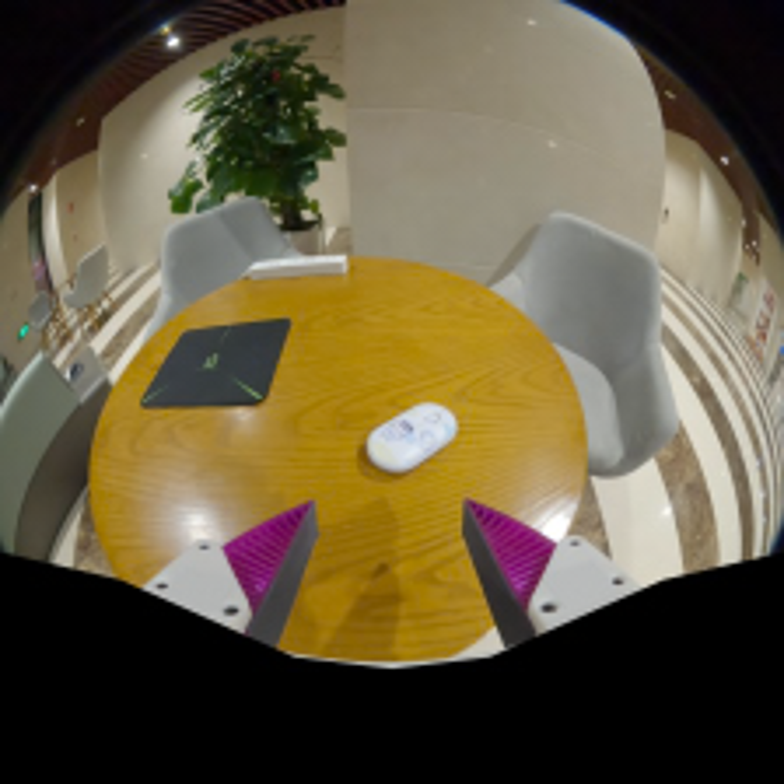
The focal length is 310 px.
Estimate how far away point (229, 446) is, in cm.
32.8
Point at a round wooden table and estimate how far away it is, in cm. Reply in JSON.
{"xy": [316, 491], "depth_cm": 29.4}
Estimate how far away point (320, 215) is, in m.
1.728
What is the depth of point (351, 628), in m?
0.200
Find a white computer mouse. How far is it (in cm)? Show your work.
Pixel: (414, 435)
Endpoints: (398, 418), (425, 458)
Apparent size = sqrt((425 - 398)**2 + (458 - 418)**2) = 48 px
Actual size ~ 5.2 cm
Distance = focal length * actual size / apparent size = 310 * 5.2 / 48 = 33.6 cm
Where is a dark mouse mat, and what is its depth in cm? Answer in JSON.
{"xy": [215, 362], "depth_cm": 43.3}
